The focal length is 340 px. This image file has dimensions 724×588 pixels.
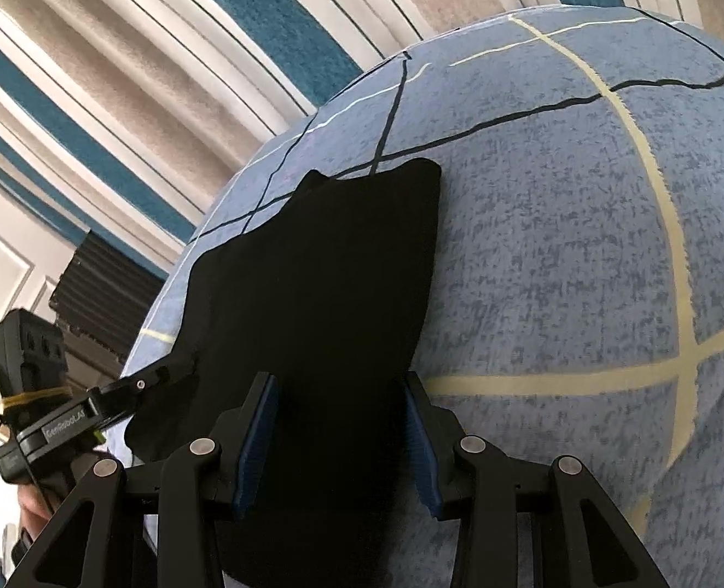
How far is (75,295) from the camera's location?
0.888 m

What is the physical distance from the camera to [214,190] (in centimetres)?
68.5

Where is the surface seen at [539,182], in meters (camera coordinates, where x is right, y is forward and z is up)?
(0.076, 0.122, 0.046)

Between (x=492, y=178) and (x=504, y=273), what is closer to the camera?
(x=504, y=273)

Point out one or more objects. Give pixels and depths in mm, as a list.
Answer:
- pants [325,280]: 155 mm

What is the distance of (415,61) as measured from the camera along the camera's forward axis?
316 millimetres

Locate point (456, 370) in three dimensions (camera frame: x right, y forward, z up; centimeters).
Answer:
(3.1, 10.6, -2.5)

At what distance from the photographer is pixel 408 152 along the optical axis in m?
0.199

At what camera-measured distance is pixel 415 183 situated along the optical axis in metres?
0.160

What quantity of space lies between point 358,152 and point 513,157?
0.441ft

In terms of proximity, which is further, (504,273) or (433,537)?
(504,273)

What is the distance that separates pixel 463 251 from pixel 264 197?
0.247 meters

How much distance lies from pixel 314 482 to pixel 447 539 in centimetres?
5.0

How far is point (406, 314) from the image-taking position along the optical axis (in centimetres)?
12.6

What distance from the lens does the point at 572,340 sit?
0.086 m

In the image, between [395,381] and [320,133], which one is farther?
[320,133]

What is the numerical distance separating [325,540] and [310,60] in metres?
0.550

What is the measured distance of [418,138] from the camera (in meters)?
0.202
